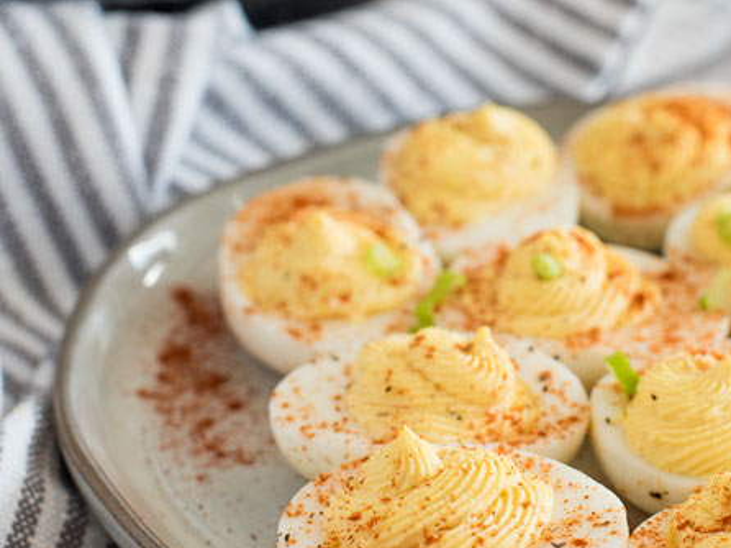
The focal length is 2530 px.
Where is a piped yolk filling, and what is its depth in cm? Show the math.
Position in the image: (436, 509)
Opposite edges: (325, 511), (553, 506)
Span in pixels = √((553 − 325)² + (511 − 506)²) = 228 px
Actual span ≈ 3.8 cm
Distance from the camera = focal length × actual span / span in pixels = 2530 × 3.8 / 228 = 42.2 cm
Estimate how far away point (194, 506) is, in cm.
46.6
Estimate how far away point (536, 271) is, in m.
0.496
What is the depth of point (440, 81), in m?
0.642
